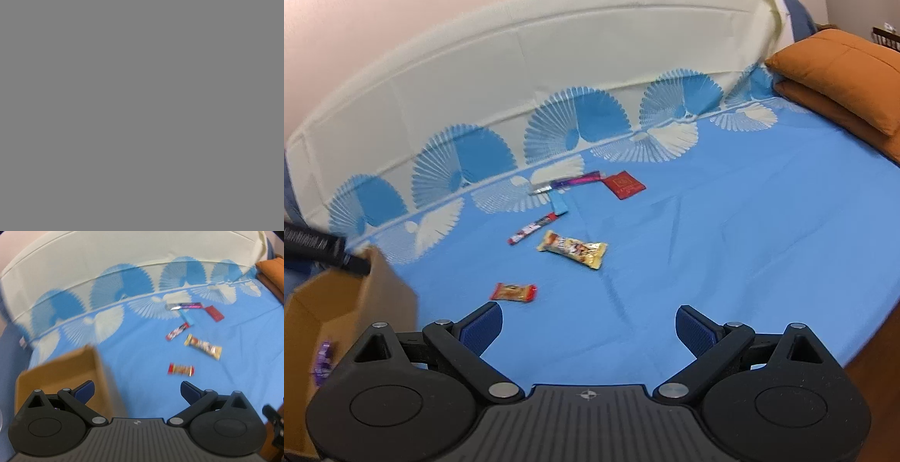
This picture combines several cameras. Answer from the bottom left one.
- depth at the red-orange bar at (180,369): 35 cm
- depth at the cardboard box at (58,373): 32 cm
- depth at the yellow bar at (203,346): 37 cm
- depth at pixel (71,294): 44 cm
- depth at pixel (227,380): 31 cm
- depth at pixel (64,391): 9 cm
